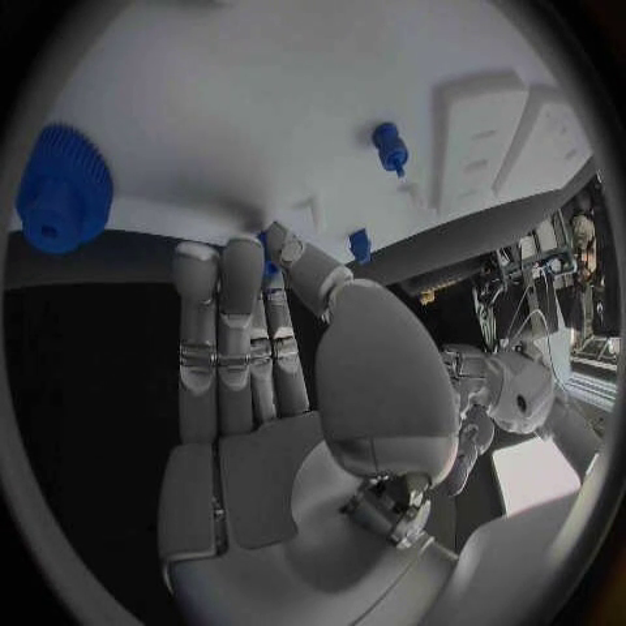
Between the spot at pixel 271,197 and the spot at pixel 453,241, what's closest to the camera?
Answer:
the spot at pixel 271,197
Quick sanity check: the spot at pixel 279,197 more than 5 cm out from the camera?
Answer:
yes
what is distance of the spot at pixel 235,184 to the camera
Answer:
7.9 cm
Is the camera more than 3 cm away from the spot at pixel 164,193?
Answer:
yes
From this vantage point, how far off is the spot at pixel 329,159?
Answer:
7.8 cm
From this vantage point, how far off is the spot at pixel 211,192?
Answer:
7.8 cm
